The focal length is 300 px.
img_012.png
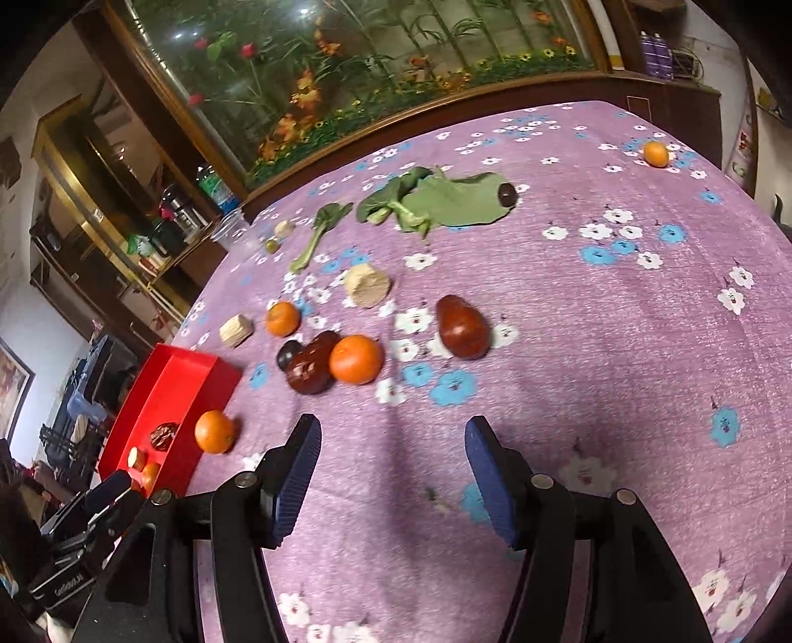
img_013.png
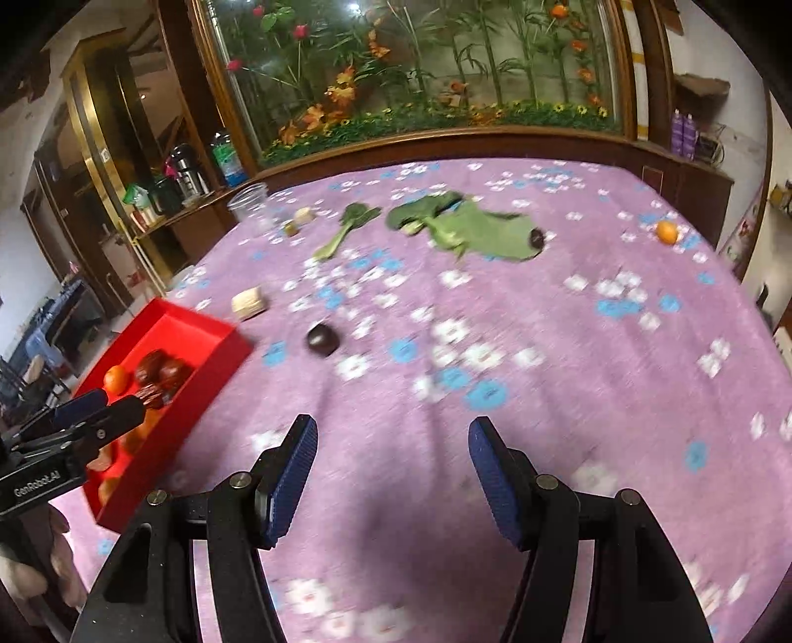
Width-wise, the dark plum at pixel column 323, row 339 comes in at 1.0 inches.
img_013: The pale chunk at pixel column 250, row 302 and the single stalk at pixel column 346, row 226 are 7.1 inches apart.
